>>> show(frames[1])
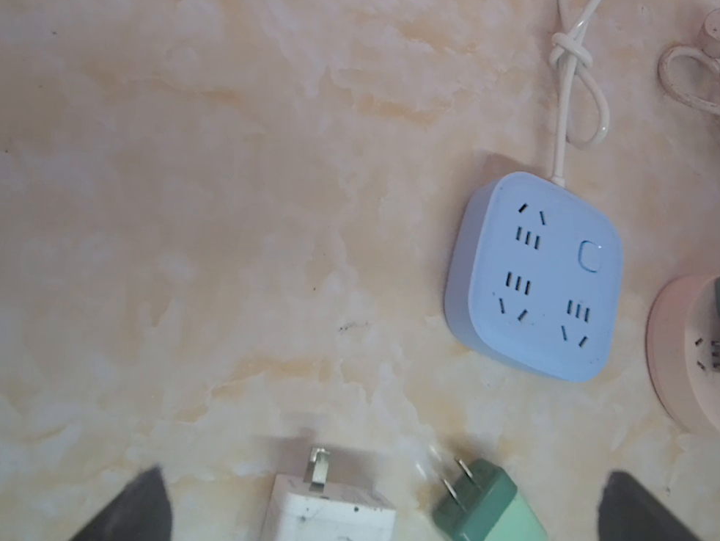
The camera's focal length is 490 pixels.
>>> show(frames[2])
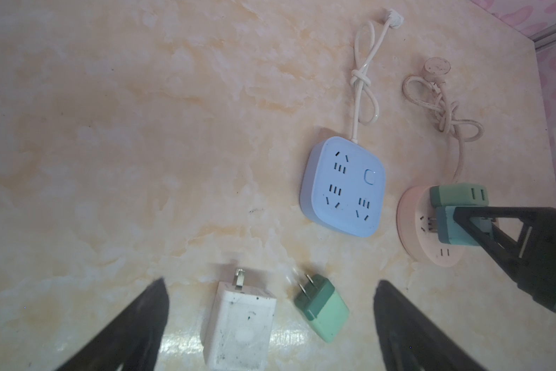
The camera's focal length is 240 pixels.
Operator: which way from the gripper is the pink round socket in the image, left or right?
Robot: right
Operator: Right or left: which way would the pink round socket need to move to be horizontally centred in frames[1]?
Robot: left
